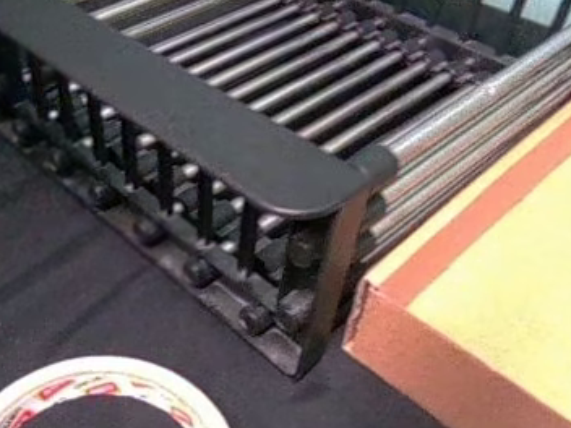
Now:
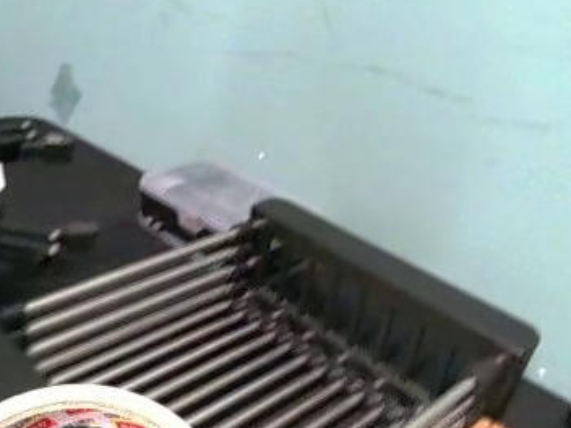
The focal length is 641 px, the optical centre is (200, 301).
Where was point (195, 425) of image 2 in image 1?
[259, 112]
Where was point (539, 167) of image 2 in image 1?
out of view
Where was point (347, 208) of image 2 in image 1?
out of view
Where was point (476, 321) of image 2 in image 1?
out of view
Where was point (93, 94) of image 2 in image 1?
out of view
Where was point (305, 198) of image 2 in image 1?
out of view
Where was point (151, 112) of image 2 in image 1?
out of view
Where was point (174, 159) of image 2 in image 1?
out of view
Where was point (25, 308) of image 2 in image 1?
out of view
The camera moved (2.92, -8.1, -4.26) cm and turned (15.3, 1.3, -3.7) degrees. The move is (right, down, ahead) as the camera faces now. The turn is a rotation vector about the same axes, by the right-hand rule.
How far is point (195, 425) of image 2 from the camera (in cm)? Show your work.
Match in image 1: (259, 112)
Lens distortion: small
Without the rotation = (259, 112) rotated by (-15.3, -1.3, 3.7) degrees = (248, 292)
Shift in y = 292 - 425 = -133 px
Pixels from centre = 292 - 301 = -9 px
Depth = (focal length * move down - pixels from centre * move ahead) / shift = (641 * (-8.1) - (-9) * (-4.26)) / (-133) = (-5192.1 - 38.34) / (-133) = -5230.44 / (-133) = 39.3 cm
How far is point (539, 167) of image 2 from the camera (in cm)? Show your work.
Match in image 1: out of view, so can't triangulate
Estimated depth ≈ 41.0 cm
